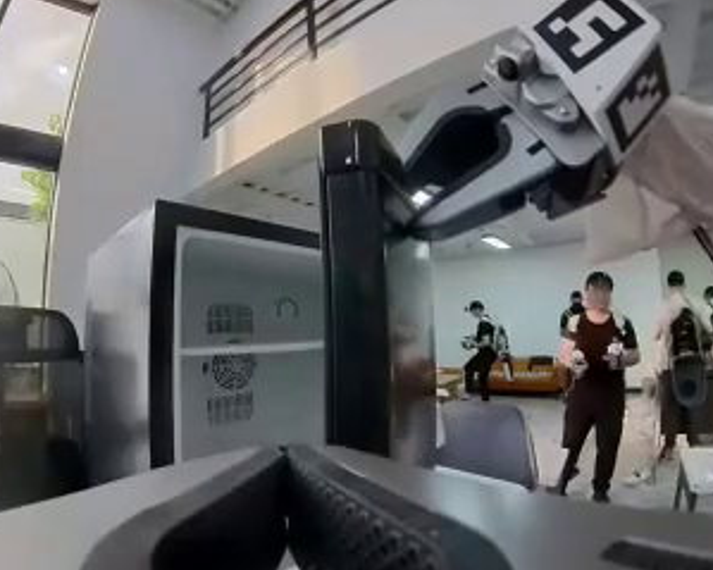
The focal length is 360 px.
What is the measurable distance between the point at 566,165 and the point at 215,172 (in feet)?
10.45

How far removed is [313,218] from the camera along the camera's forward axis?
4687 millimetres

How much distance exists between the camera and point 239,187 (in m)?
3.81

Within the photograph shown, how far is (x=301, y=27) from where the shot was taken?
8.351 ft

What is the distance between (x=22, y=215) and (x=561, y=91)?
3.60 metres

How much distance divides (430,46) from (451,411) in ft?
5.89

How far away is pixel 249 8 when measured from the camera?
10.543 ft

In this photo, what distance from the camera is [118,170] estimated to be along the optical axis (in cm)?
275.9

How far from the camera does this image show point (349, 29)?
86.72 inches

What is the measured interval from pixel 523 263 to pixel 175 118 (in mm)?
5583

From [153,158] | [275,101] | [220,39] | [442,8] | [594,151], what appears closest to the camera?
[594,151]

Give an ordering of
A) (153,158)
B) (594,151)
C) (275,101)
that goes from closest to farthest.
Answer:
(594,151) → (275,101) → (153,158)

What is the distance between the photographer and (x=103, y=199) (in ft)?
8.71

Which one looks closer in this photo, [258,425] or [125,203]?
[258,425]

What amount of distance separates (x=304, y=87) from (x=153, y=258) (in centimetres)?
246.7

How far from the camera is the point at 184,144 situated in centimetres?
330.8

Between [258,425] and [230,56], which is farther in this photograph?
[230,56]

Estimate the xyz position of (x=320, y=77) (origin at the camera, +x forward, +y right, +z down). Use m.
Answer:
(2.231, -0.203, -1.411)

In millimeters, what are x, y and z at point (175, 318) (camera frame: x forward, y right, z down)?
(288, -157, 31)

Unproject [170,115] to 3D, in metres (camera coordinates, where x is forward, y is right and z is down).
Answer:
(3.186, -1.883, -1.788)

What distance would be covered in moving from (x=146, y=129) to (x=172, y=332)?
11.988 ft

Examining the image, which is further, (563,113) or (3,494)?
(3,494)

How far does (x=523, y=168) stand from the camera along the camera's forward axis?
21.1 centimetres
